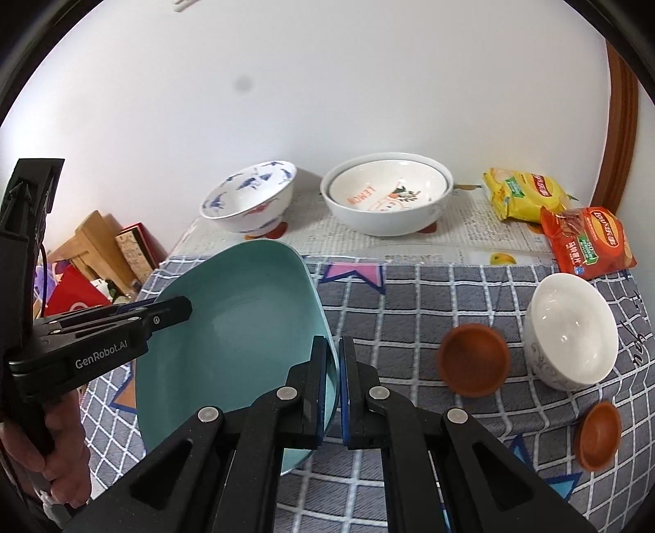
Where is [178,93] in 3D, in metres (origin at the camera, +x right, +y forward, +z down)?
(-0.319, 0.340, -0.384)

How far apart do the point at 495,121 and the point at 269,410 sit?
50.6cm

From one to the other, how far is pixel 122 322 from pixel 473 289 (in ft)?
1.048

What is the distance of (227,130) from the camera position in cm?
41.1

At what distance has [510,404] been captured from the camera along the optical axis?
0.169 m

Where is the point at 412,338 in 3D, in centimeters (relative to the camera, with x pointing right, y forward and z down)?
(8.2, 24.5, 6.0)

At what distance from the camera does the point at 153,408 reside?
4.63 inches

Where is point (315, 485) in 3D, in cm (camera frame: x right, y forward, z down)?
(-1.5, 16.6, 17.9)

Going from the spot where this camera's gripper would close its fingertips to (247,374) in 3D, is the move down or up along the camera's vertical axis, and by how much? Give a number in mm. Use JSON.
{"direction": "down", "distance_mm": 20}

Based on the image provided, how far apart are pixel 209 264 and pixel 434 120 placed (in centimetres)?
41.4

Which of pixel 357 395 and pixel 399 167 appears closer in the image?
pixel 357 395

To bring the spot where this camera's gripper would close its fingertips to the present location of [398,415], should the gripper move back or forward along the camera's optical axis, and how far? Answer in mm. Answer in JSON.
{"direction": "back", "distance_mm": 64}

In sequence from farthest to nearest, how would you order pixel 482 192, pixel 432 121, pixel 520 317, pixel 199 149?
pixel 199 149 > pixel 482 192 > pixel 432 121 > pixel 520 317

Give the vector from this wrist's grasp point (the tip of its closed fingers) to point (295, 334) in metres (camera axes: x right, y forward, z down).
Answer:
(-0.022, 0.010, -0.006)

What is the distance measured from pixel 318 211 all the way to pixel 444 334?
303mm

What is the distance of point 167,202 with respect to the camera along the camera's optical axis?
1.833ft

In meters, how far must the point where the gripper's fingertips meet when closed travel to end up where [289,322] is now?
0.031

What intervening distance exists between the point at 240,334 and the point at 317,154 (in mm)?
393

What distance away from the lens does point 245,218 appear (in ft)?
1.154

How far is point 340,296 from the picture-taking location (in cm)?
29.8

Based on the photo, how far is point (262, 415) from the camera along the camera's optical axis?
0.213 feet

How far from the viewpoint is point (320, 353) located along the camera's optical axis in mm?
100

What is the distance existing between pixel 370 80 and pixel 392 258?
0.980ft

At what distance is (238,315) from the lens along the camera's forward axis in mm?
154

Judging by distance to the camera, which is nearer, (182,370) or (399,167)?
(182,370)

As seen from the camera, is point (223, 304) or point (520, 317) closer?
point (223, 304)

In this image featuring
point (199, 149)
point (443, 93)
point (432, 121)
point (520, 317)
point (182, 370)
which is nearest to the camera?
point (182, 370)
